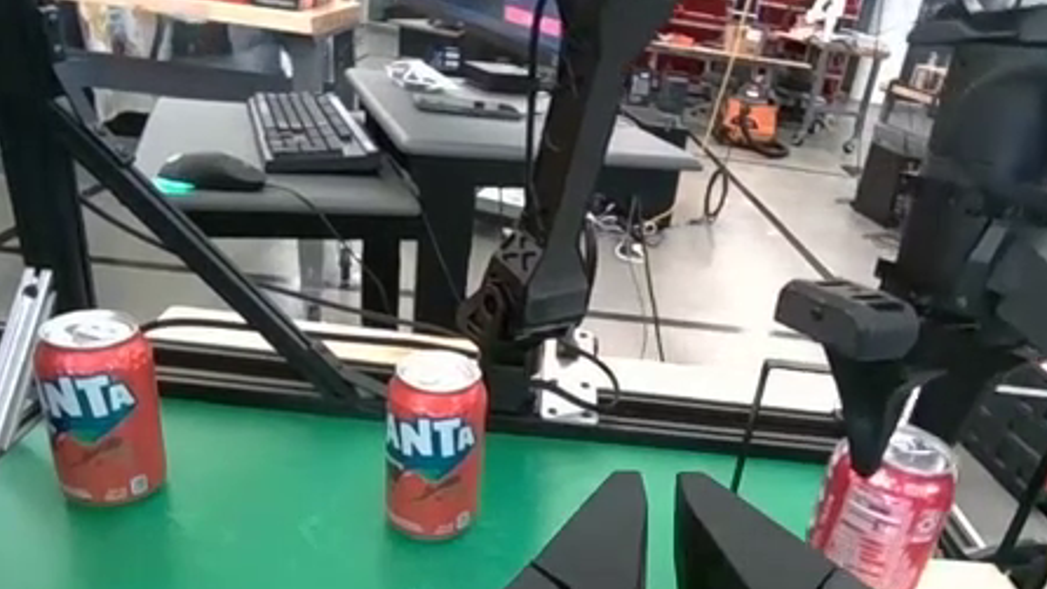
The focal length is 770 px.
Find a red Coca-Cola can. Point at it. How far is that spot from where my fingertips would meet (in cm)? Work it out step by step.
Where the fingertips would meet: pixel (659, 504), depth: about 10.9 cm
Red Coca-Cola can: pixel (886, 510), depth: about 38.9 cm
Forward = object depth - fingertip depth = 38.9 - 10.9 = 28.0 cm
Right of the fingertips: about 14.3 cm
Down from the fingertips: about 5.1 cm
Total distance = sqrt(forward^2 + right^2 + down^2) = sqrt(28.0^2 + 14.3^2 + 5.1^2) = 31.9 cm
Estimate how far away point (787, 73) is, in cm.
520.9
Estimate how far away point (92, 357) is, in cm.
46.5
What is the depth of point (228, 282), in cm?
60.0
